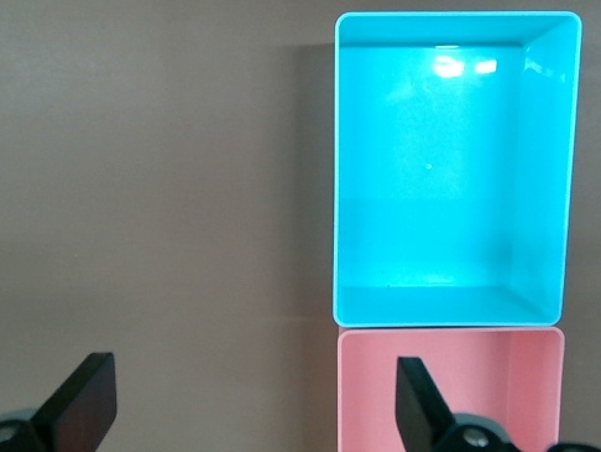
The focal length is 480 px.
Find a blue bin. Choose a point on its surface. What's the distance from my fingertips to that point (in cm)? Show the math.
Where the fingertips would meet: pixel (259, 367), depth ≈ 16.4 cm
Blue bin: pixel (456, 103), depth ≈ 57.4 cm
Ahead = object depth − fingertip depth = 57.4 − 16.4 = 41.0 cm
Right of the fingertips ≈ 21.0 cm
Down from the fingertips ≈ -16.7 cm
Total distance = √(ahead² + right² + down²) = √(41.0² + 21.0² + (-16.7)²) = 49.0 cm
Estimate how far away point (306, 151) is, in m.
0.585
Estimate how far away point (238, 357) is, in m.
0.617
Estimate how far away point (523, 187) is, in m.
0.565
